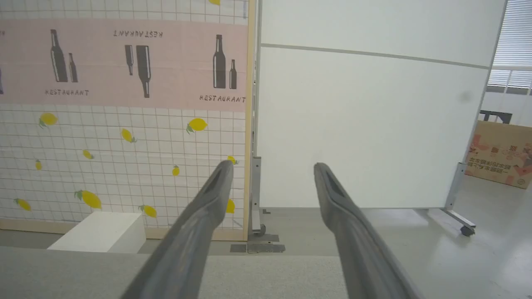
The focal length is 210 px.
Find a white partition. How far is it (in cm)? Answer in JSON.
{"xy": [365, 124], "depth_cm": 103.2}
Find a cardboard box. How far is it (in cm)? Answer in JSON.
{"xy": [500, 153], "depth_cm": 159.3}
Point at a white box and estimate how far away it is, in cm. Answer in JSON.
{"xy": [100, 232], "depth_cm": 78.4}
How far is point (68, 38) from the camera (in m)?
0.708
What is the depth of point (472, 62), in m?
0.963
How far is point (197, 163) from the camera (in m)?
0.863
